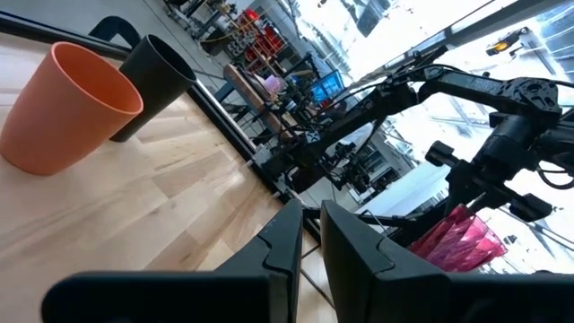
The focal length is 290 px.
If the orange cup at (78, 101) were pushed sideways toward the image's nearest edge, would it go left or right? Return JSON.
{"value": "left"}
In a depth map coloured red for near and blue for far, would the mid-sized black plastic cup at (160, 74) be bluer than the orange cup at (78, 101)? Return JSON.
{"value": "yes"}
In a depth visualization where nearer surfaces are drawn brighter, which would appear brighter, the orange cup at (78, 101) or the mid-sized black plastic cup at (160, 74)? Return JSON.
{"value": "the orange cup"}
